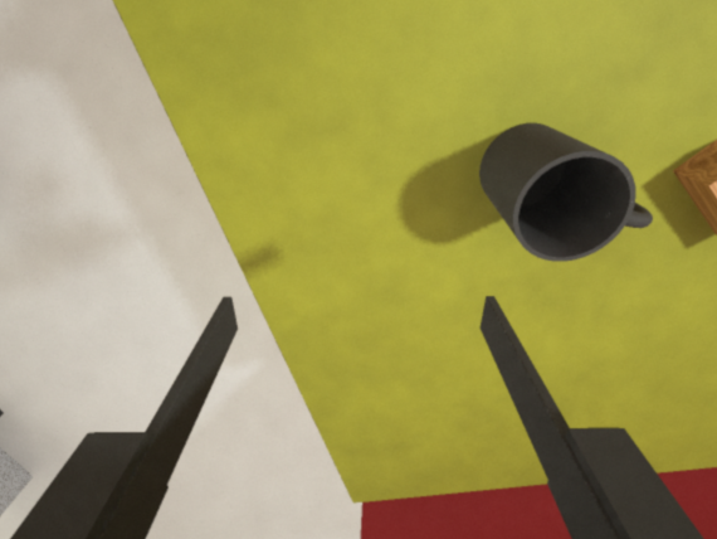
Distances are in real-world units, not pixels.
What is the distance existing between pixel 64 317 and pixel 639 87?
201.0 centimetres

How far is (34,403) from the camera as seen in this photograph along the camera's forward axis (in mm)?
1920

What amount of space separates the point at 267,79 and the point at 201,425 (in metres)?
2.03

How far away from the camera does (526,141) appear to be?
0.24 m

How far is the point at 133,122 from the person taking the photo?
120.2cm

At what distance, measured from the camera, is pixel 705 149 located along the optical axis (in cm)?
27.6

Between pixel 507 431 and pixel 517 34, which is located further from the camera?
pixel 507 431

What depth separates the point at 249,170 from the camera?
0.31m

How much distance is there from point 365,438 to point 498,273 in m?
0.27

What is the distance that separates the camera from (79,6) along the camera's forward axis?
1056mm

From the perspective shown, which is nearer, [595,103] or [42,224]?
[595,103]

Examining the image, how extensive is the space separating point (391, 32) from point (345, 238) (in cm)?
15.9

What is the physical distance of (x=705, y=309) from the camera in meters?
0.35

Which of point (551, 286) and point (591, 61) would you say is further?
point (551, 286)

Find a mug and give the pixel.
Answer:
[561,195]

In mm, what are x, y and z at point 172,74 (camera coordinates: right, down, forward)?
(-134, -141, 277)

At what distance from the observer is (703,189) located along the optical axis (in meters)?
0.27

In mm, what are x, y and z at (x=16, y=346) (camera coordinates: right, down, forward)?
(-1528, 347, 1728)
